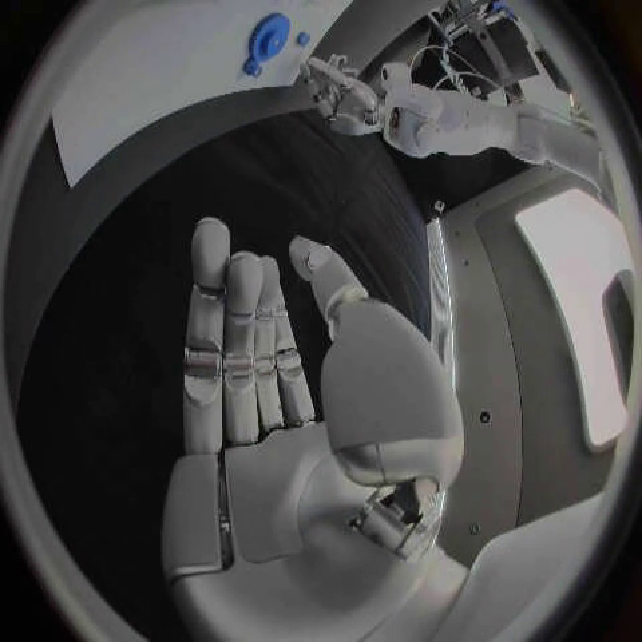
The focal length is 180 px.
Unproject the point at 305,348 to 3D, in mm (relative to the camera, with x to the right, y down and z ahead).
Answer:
(-40, 83, 678)

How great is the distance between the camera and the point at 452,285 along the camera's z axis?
5.823 ft

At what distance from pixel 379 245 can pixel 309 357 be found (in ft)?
3.030

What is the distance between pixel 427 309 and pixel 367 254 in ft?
3.267

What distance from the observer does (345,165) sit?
1182mm

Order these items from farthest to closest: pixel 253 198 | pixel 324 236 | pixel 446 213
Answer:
pixel 446 213 → pixel 324 236 → pixel 253 198

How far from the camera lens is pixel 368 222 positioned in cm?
120.3

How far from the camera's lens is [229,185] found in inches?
23.46

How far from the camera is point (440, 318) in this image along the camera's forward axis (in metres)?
1.616

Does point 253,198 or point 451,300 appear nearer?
point 253,198

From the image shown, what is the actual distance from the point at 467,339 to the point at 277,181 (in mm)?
1916

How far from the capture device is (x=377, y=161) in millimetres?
1632

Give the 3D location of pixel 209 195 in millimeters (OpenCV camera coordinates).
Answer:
(-388, -364, 526)

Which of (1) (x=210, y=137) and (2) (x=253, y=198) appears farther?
(2) (x=253, y=198)

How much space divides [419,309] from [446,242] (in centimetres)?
134.6

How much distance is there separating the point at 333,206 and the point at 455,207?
248.6 cm

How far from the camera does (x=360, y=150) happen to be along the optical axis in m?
1.408

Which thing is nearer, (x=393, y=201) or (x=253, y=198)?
(x=253, y=198)

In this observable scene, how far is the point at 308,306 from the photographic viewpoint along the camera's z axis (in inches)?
28.53

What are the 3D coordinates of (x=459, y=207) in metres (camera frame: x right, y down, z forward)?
(2.183, -1.379, 2.029)

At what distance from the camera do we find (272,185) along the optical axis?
732mm

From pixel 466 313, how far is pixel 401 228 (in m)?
0.998

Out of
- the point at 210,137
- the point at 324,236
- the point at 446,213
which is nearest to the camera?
the point at 210,137
